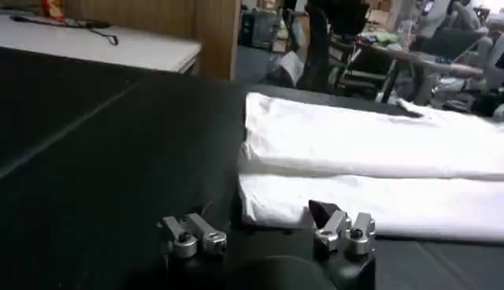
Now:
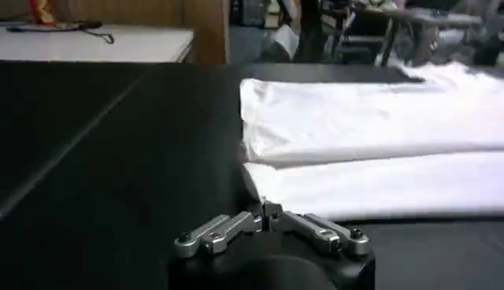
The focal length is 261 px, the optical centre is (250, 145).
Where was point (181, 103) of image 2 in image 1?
[177, 115]
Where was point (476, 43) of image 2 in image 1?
[475, 92]
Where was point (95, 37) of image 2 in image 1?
[100, 37]
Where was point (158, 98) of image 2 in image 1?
[153, 106]
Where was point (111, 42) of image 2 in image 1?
[115, 43]
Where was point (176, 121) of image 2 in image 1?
[167, 134]
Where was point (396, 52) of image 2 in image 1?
[397, 91]
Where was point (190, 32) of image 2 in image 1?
[198, 45]
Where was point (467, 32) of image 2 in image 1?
[467, 82]
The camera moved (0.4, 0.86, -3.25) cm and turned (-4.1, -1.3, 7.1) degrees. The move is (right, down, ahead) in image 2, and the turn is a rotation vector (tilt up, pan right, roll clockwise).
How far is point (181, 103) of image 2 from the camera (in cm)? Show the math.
In image 1: (177, 115)
Lens distortion: small
With the camera's turn undone = (177, 115) rotated by (4.1, 1.3, -7.1) degrees = (178, 105)
Parallax in x = 178 - 181 = -3 px, too small to triangulate
Estimated depth ≈ 42.7 cm
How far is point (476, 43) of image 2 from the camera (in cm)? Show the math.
In image 1: (475, 92)
Lens distortion: small
With the camera's turn undone = (475, 92) rotated by (4.1, 1.3, -7.1) degrees = (481, 42)
Parallax in x = 481 - 476 = 5 px, too small to triangulate
Estimated depth ≈ 173.4 cm
